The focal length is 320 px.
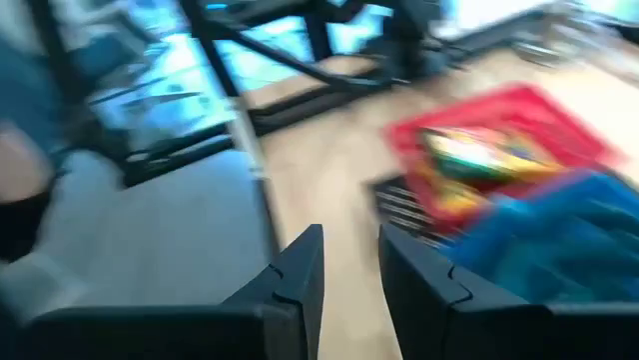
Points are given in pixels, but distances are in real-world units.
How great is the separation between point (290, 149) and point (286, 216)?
151 mm

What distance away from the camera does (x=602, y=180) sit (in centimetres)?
24.2

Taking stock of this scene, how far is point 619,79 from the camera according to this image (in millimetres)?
551

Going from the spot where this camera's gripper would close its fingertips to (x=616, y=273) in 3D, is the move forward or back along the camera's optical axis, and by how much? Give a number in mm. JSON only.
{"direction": "forward", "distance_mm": 114}

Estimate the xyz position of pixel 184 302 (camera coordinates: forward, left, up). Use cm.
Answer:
(139.4, 61.5, -53.0)

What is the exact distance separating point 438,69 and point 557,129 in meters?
0.394

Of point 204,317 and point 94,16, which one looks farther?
point 94,16

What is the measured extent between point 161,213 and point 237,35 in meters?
1.500

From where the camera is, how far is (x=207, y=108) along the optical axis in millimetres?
2395

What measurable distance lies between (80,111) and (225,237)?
1.088 metres

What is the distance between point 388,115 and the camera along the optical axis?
0.615 meters

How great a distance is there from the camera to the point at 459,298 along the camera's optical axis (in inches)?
2.34

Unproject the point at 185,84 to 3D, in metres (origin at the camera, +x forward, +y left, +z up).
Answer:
(2.485, 1.087, 0.734)

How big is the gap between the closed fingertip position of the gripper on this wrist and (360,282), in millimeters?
335

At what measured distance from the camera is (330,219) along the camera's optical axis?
0.493 m

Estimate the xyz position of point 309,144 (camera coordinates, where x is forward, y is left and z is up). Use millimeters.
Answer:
(610, 32, 66)

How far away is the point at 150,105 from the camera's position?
2.292 metres

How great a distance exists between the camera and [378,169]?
53.6 cm

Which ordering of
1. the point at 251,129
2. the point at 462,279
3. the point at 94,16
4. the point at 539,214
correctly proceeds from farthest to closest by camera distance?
the point at 94,16 → the point at 251,129 → the point at 539,214 → the point at 462,279

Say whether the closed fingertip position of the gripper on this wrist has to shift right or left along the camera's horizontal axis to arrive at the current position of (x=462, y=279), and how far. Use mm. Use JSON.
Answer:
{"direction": "right", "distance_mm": 18}

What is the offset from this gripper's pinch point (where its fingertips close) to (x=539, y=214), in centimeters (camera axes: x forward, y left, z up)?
(13.7, -15.3, -0.8)

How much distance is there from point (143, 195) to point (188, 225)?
44.2 centimetres

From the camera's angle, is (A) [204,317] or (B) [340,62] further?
(B) [340,62]

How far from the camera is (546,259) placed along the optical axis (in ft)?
0.789

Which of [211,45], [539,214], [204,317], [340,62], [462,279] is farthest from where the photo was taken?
[340,62]

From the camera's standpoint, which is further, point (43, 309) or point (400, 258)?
point (43, 309)

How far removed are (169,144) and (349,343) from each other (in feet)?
1.730
